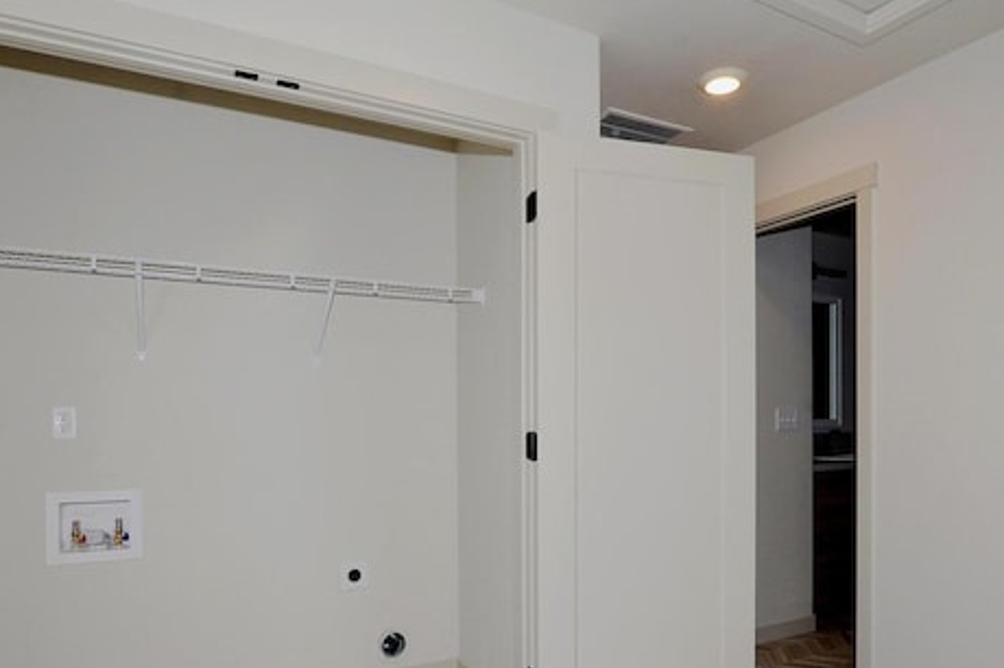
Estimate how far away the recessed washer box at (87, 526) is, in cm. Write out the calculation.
Edges: (45, 526), (141, 526)
Physical size ≈ 35.3 cm
Size in the image = 141 − 45 = 96 px
Focal length ≈ 700 px
Depth = focal length × physical size ÷ size in the image = 700 × 35.3 ÷ 96 = 257.4 cm
